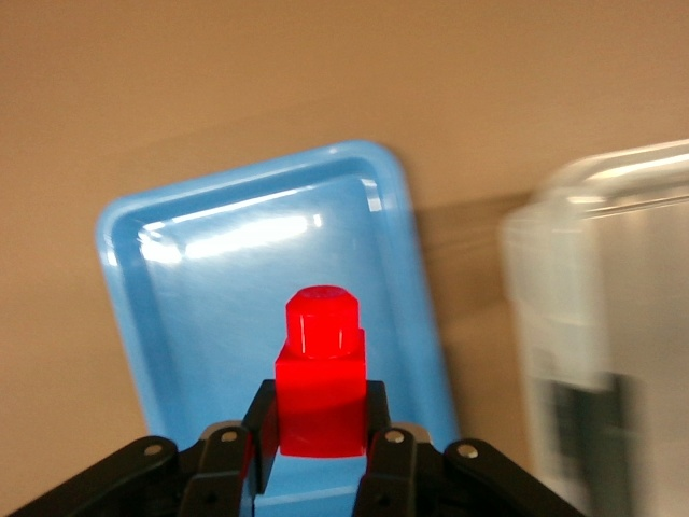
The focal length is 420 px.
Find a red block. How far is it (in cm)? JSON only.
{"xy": [321, 360], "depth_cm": 13.8}
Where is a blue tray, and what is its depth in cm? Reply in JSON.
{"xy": [207, 255], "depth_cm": 37.5}
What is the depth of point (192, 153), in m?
0.366
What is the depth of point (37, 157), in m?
0.377
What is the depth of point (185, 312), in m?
0.383
